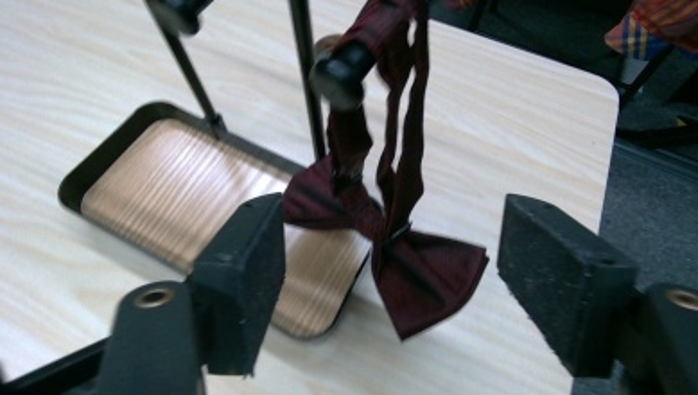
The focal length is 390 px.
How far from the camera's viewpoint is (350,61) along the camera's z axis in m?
0.087

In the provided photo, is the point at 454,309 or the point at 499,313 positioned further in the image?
the point at 499,313

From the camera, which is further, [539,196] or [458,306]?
[539,196]

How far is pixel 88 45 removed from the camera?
35.8 cm

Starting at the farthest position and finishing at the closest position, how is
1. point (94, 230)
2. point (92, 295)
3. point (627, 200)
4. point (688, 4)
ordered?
point (627, 200) → point (688, 4) → point (94, 230) → point (92, 295)

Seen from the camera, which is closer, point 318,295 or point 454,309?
point 454,309

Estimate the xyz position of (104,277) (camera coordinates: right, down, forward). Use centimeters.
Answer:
(-15.9, 5.2, 25.7)

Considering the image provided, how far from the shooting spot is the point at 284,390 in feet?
0.748

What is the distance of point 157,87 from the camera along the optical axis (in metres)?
0.336

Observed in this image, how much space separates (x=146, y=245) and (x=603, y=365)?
0.857 ft

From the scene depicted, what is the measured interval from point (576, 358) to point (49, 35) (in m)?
0.467

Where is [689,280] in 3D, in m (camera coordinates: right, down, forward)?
(0.813, 0.199, 0.903)

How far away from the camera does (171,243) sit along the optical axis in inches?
10.23

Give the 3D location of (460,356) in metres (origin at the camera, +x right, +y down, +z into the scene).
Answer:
(0.069, 0.098, 0.239)

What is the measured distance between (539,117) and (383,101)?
13.5cm

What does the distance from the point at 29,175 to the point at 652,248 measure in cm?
119.0

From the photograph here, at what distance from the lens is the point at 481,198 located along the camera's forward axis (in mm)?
292

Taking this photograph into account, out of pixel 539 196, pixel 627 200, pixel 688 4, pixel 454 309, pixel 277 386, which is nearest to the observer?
pixel 454 309

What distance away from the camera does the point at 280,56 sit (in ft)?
1.174

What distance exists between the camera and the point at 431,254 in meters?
0.188

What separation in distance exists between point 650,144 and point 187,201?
124.8 centimetres

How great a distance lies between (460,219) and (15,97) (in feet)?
1.225

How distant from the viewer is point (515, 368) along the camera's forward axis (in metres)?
0.236
